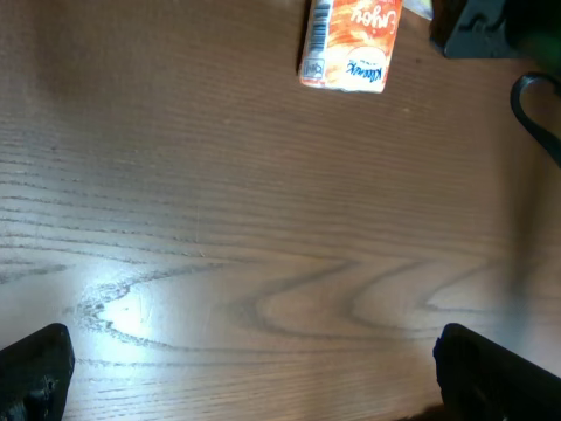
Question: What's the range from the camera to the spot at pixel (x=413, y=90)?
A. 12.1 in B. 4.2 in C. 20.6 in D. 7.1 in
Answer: A.

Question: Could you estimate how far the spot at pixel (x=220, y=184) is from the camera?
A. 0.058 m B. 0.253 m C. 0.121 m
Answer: B.

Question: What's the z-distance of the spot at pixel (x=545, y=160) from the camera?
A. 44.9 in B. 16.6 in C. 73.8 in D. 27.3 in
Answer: B.

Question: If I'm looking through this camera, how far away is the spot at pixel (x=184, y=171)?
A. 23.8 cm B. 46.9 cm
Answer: A.

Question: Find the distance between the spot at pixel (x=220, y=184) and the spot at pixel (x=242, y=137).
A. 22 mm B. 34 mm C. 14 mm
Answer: B.

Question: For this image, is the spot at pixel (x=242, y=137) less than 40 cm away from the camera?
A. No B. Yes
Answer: B.

